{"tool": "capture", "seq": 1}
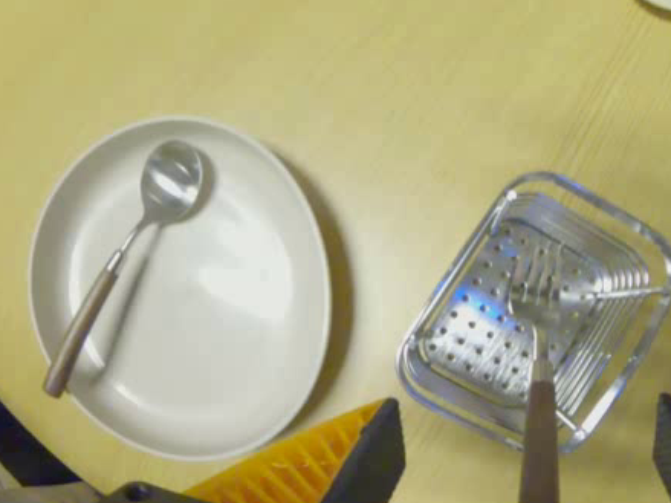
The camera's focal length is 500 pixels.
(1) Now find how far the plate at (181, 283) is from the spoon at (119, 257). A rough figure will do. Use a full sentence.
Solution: The vector from the spoon at (119, 257) to the plate at (181, 283) has a length of 2 inches.
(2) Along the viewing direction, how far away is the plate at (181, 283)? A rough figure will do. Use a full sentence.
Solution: Seen from the camera, the plate at (181, 283) lies at a depth of 12 inches.
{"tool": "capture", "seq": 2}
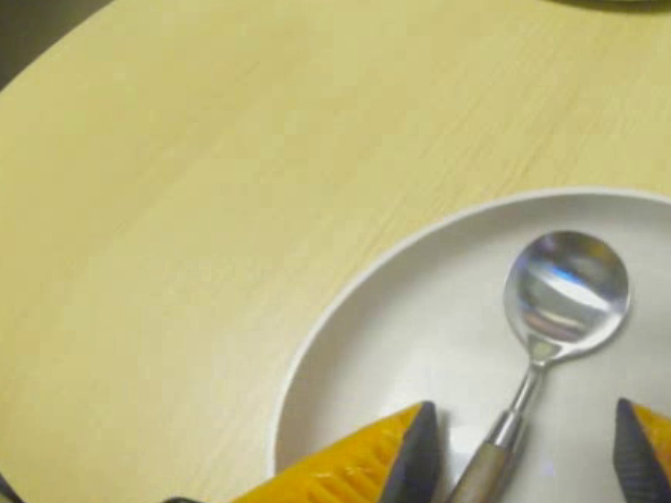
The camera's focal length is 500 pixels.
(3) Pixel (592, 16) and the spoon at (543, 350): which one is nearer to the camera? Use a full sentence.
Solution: Depth-wise, of pixel (592, 16) and the spoon at (543, 350), the nearer is the spoon at (543, 350).
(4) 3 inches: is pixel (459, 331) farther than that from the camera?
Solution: yes
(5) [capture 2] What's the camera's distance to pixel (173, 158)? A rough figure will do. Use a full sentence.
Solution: In camera coordinates, pixel (173, 158) has a depth of 11 inches.
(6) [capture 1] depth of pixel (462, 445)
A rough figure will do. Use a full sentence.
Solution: The range from the camera to pixel (462, 445) is 10 inches.
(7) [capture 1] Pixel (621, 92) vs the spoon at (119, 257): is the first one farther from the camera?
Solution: no
